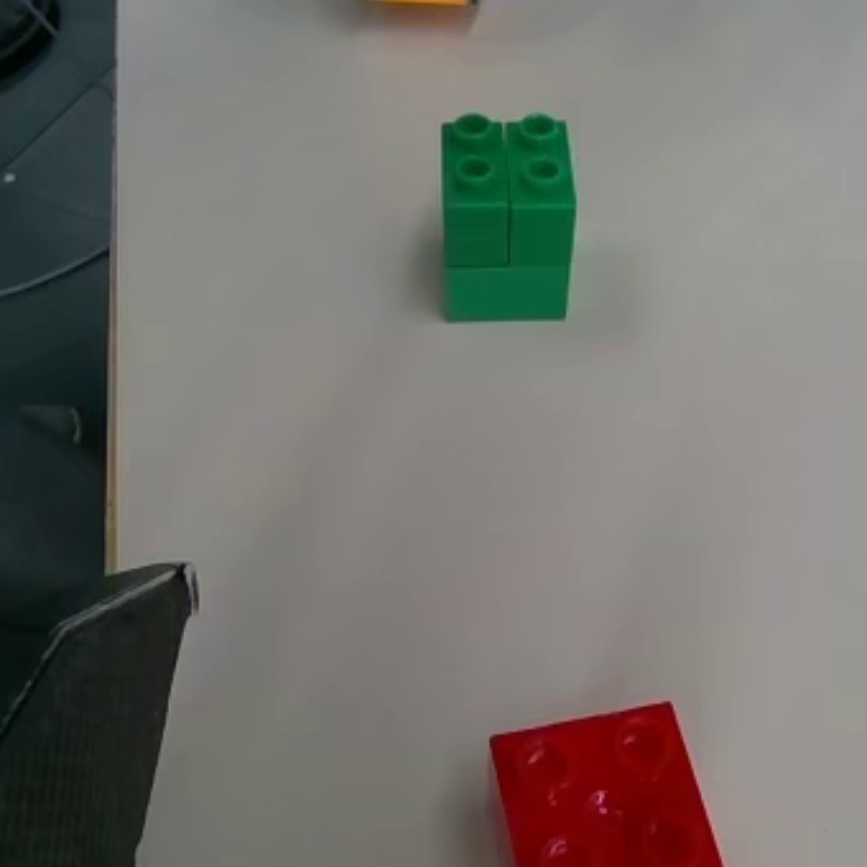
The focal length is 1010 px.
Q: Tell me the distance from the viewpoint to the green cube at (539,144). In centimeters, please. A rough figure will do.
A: approx. 23 centimeters
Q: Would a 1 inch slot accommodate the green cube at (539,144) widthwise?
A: yes
